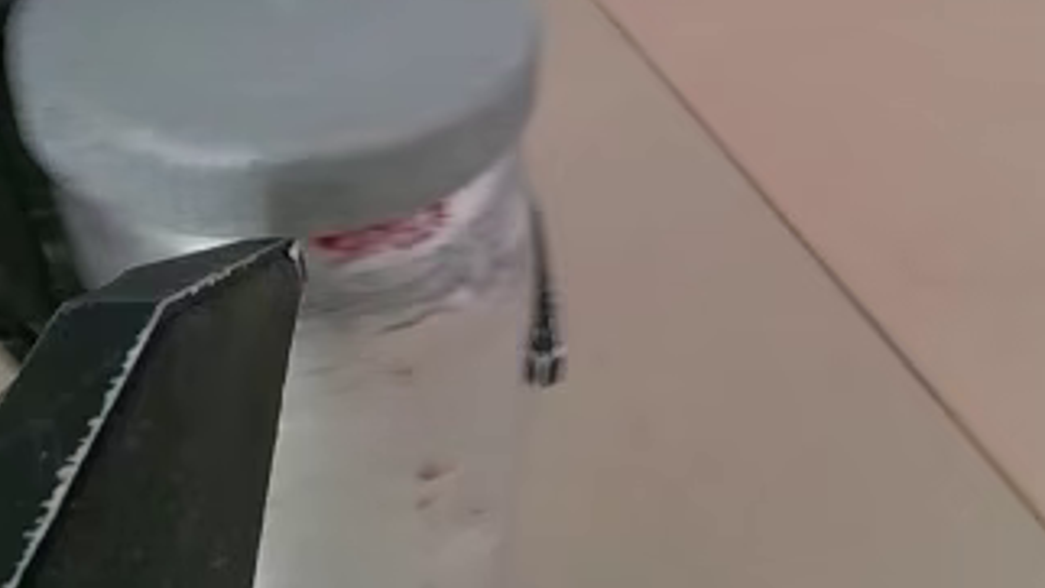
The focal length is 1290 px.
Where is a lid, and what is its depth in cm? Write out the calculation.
Position in the image: (241, 63)
Opposite edges: (11, 63), (533, 63)
Span in pixels = 533 - 11 = 522 px
True span ≈ 5.0 cm
Depth = focal length * true span / span in pixels = 1290 * 5.0 / 522 = 12.4 cm
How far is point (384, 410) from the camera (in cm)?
13.9
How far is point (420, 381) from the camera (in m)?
0.14
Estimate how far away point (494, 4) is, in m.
0.14
